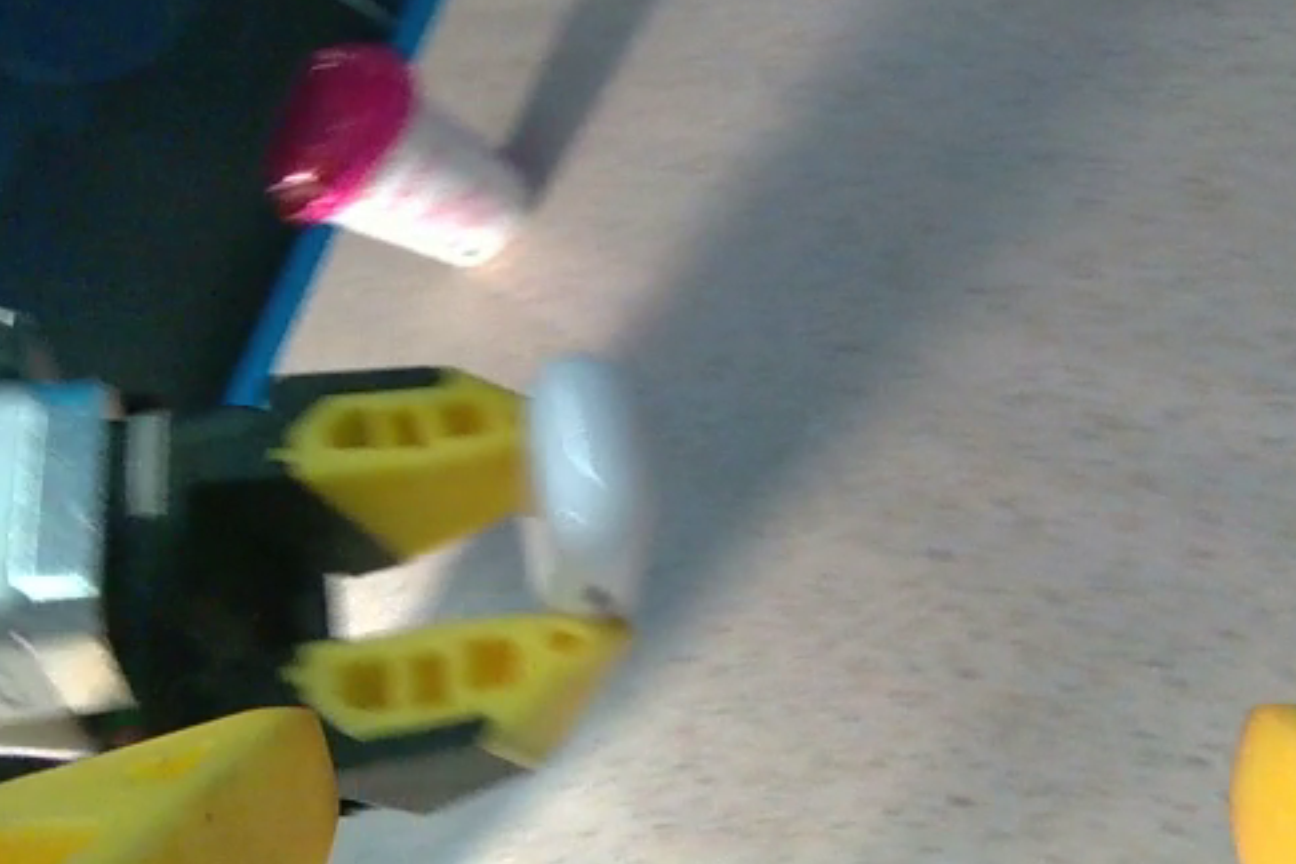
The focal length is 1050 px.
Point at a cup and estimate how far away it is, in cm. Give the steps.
Pixel: (366, 161)
Edge pixels: (281, 119), (521, 184)
Apparent span = √((521 − 281)² + (184 − 119)²) = 249 px
Real span ≈ 12.1 cm
Distance from the camera = focal length × real span / apparent span = 1050 × 12.1 / 249 = 51.0 cm
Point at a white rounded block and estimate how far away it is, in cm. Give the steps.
Pixel: (590, 534)
Edge pixels: (590, 358), (590, 612)
Apparent span = 612 − 358 = 254 px
Real span ≈ 5.0 cm
Distance from the camera = focal length × real span / apparent span = 1050 × 5.0 / 254 = 20.7 cm
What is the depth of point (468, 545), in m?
0.497
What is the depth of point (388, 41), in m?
0.782
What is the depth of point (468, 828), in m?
0.432
